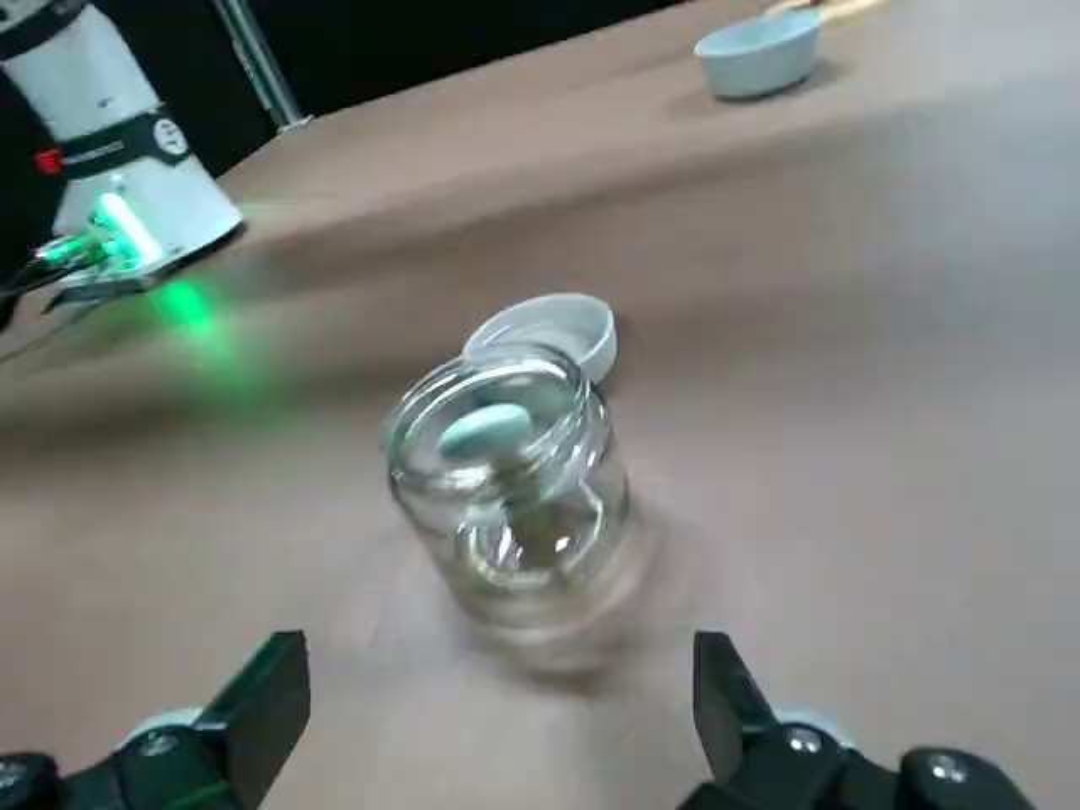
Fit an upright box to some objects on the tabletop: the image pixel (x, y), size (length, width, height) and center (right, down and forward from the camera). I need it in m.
- clear glass jar: [540, 542]; [0.101, 0.082, 0.061]; [-0.005, 0.032, 0.247] m

